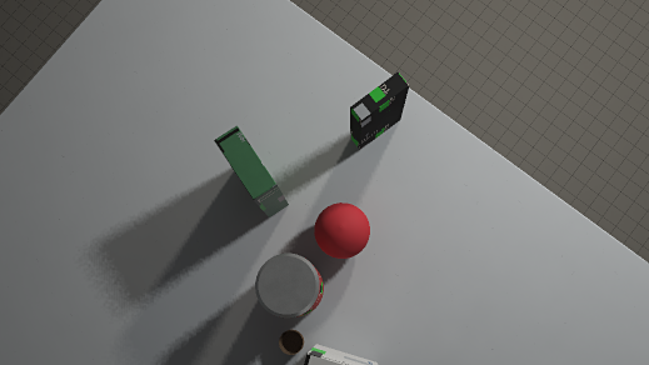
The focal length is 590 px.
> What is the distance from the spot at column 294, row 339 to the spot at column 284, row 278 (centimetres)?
13
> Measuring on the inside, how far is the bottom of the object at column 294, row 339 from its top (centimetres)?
2
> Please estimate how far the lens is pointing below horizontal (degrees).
78
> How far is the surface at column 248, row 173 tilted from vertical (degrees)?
90
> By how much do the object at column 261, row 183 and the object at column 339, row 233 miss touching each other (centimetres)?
5
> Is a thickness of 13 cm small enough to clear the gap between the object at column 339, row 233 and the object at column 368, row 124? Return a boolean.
false
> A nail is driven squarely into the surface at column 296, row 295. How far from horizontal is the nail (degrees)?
90
